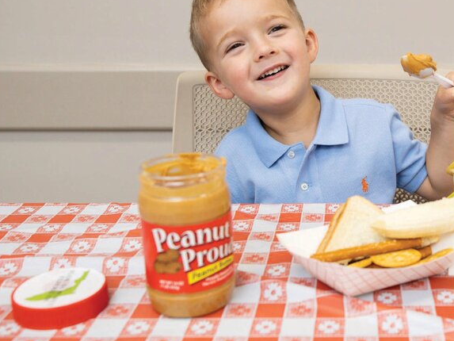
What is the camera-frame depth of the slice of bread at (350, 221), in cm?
77.0
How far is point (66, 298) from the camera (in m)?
0.676
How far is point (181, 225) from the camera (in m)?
0.626
